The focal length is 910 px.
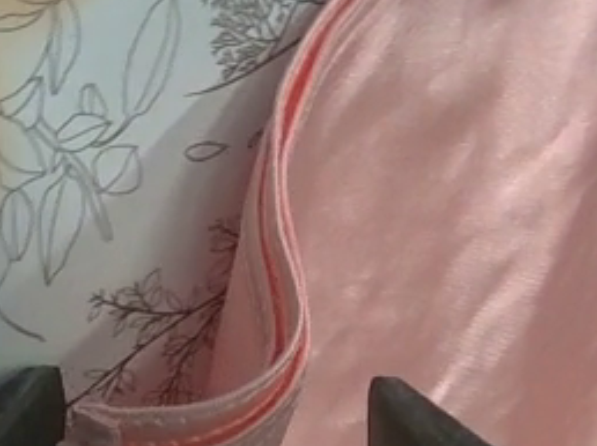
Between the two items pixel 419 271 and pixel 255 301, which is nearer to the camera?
pixel 255 301

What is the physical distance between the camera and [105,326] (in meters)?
0.153

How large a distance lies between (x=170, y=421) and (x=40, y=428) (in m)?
0.026

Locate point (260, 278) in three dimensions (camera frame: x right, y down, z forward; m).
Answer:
(-0.007, 0.010, 0.161)

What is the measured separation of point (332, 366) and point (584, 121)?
9.0 cm

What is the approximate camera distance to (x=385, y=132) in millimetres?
188

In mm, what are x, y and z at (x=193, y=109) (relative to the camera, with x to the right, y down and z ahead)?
(-18, -19, 154)

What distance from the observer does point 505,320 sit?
23.7 cm

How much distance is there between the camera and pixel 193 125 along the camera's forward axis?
0.155m

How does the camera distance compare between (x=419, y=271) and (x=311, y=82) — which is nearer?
(x=311, y=82)

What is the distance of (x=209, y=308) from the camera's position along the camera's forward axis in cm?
17.0

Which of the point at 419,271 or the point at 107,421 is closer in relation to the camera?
the point at 107,421

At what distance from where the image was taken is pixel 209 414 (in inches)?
5.97

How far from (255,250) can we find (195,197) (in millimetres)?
14

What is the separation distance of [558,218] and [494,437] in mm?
63

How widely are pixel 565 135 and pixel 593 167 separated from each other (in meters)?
0.019

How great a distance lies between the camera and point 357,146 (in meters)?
0.184

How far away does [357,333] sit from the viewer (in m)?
0.200

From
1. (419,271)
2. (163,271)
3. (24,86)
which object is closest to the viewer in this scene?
(24,86)

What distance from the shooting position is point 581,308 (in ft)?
0.877

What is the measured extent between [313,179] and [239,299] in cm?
2.9

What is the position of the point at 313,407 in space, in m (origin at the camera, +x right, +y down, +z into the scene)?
(0.003, 0.040, 0.197)

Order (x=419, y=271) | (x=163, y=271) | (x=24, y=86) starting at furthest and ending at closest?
(x=419, y=271) → (x=163, y=271) → (x=24, y=86)
